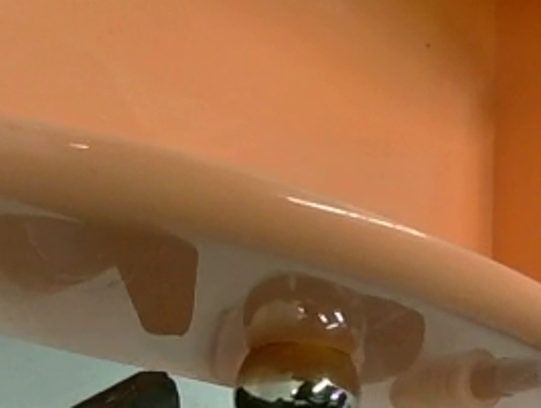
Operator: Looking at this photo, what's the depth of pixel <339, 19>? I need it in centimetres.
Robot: 22.2 centimetres or so.
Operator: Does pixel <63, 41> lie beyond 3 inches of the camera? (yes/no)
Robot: Yes
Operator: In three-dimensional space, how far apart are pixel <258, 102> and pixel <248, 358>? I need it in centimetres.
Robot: I get 8.2 centimetres.
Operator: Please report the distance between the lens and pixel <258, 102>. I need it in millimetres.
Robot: Roughly 195 millimetres.
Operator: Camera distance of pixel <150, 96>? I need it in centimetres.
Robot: 17.7 centimetres or so.
